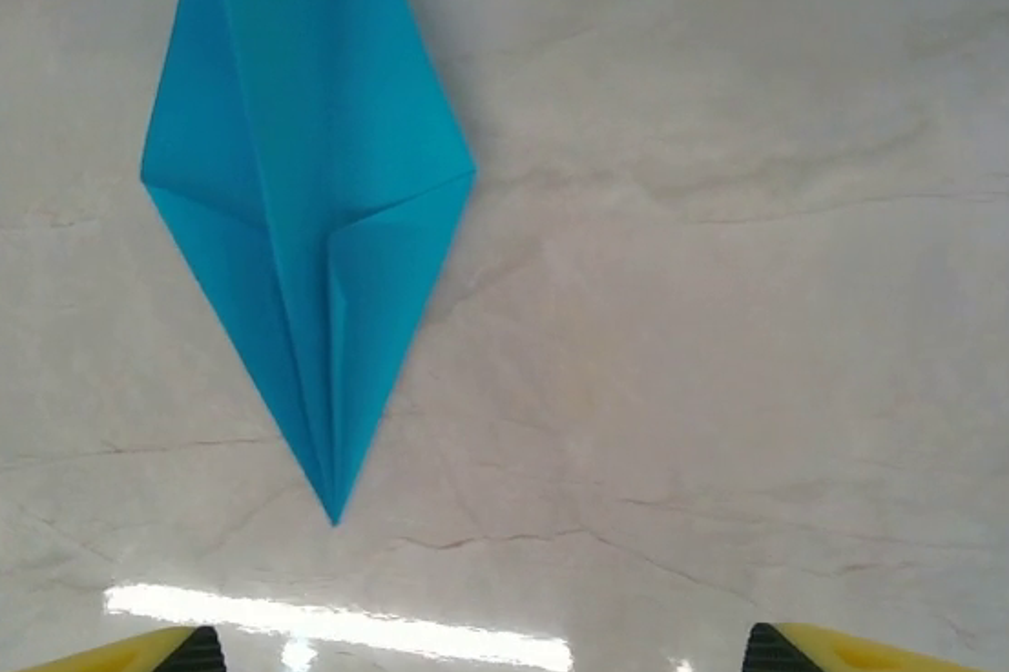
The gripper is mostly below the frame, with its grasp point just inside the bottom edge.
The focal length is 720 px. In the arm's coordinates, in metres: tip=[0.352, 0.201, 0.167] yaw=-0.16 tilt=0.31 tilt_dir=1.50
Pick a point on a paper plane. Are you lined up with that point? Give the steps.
Paper plane: pixel (307, 225)
Spot straight below the gripper: (493, 426)
Gap right in the image: about -0.057 m
Gap up in the image: about 0.068 m
Image right, in the arm's axes = (cos(yaw), sin(yaw)) = (cos(-0.16), sin(-0.16)) = (0.987, -0.159)
Image up, in the arm's axes = (-sin(yaw), cos(yaw)) = (0.159, 0.987)
Move = gap right * image right + gap up * image up = -0.057 * (0.987, -0.159) + 0.068 * (0.159, 0.987) = (-0.045, 0.076) m
Goal = tip + move = (0.352, 0.201) + (-0.045, 0.076) = (0.307, 0.277) m
Length of the move = sqrt((-0.045)^2 + 0.076^2) = 0.088 m
Lined up (within 0.02 m)? 0.088 >= 0.02, so no
